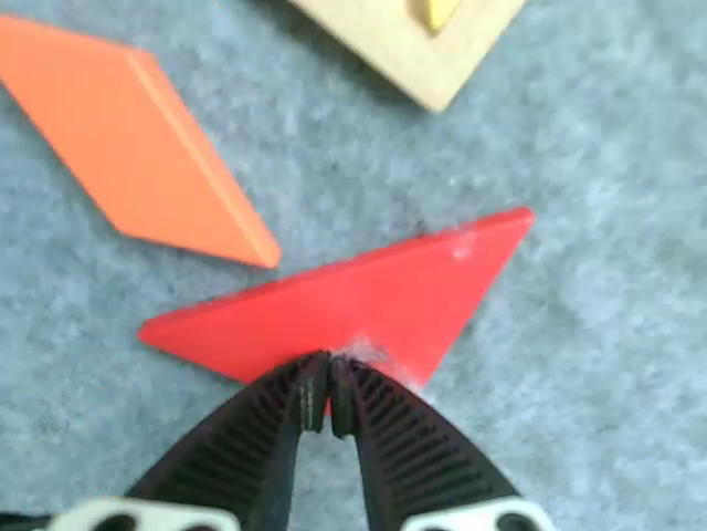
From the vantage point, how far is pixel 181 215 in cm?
10.2

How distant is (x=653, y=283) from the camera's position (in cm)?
11.6

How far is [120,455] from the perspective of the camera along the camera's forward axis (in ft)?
0.458

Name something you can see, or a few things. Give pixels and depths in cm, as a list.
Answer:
- red triangle (366,292): 10.9 cm
- orange parallelogram (132,138): 9.6 cm

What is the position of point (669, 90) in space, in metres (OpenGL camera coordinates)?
(0.060, 0.035, -0.099)

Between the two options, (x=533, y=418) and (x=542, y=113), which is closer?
(x=542, y=113)

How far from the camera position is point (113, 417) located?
135 mm

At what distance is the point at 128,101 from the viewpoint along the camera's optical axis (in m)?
0.093

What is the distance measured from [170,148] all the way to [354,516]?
0.114m

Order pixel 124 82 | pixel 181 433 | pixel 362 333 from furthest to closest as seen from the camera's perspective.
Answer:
pixel 181 433 > pixel 362 333 > pixel 124 82

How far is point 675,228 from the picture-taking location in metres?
0.110

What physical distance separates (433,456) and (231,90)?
0.265 feet

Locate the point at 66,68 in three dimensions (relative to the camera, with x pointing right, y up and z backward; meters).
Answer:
(-0.055, 0.036, -0.092)

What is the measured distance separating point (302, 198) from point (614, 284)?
0.075 meters

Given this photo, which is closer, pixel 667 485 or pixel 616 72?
pixel 616 72

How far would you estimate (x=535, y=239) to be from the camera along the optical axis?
0.113m

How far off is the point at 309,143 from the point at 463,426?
0.083 meters

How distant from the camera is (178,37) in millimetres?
98
